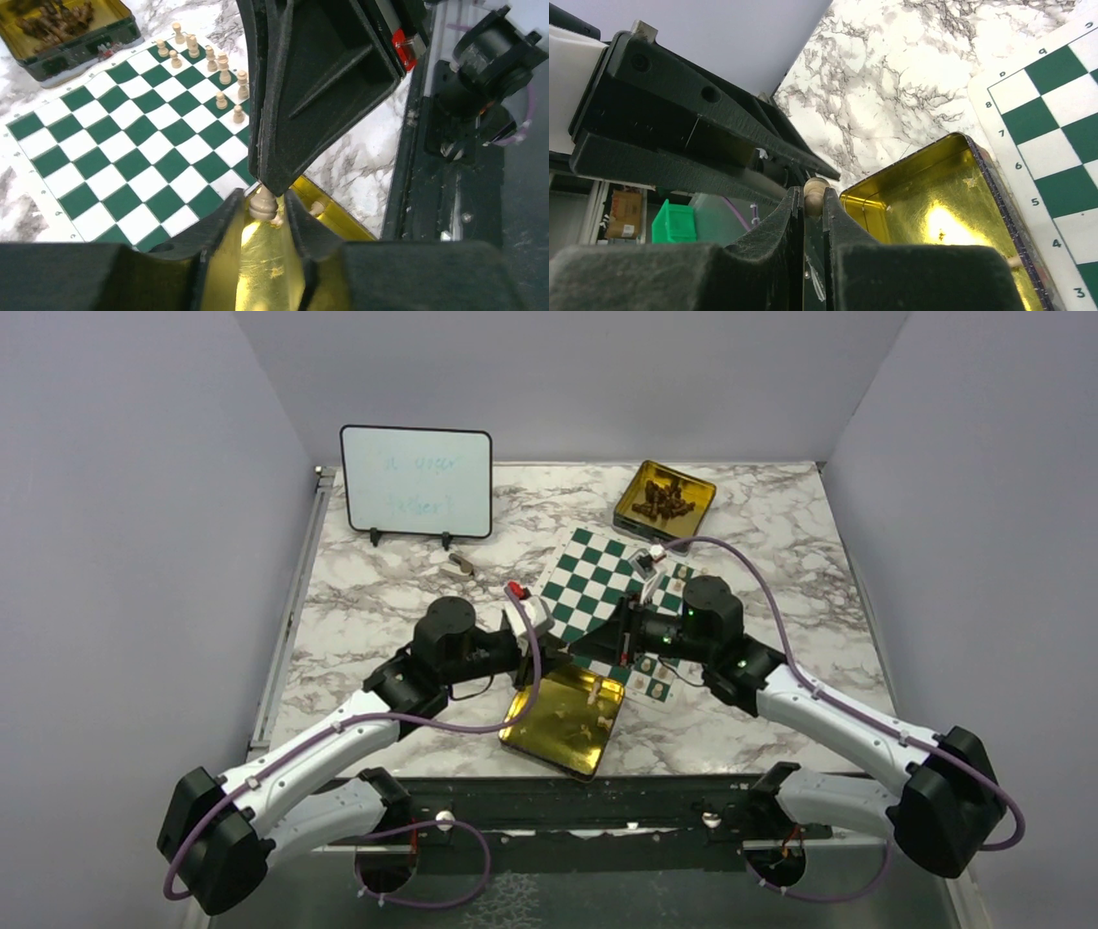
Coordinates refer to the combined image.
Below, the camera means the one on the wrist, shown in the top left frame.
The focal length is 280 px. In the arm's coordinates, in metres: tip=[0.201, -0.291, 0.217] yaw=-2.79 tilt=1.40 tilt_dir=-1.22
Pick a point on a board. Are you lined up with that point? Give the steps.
Board: pixel (130, 149)
Where the gripper would land if lowered vertically: (263, 194)
Error right in the picture: about -0.185 m
Error up in the picture: about 0.143 m
Picture right, in the arm's axes = (cos(yaw), sin(yaw)) = (cos(-2.79), sin(-2.79)) = (-0.939, -0.344)
Picture up, in the arm's axes = (-sin(yaw), cos(yaw)) = (0.344, -0.939)
Move = error right * picture right + error up * picture up = -0.185 * (-0.939, -0.344) + 0.143 * (0.344, -0.939) = (0.223, -0.071) m
Goal = tip + move = (0.201, -0.291) + (0.223, -0.071) = (0.424, -0.362) m
Length of the move = sqrt(0.223^2 + (-0.071)^2) = 0.234 m
Lined up (within 0.02 m)? 0.234 >= 0.02, so no
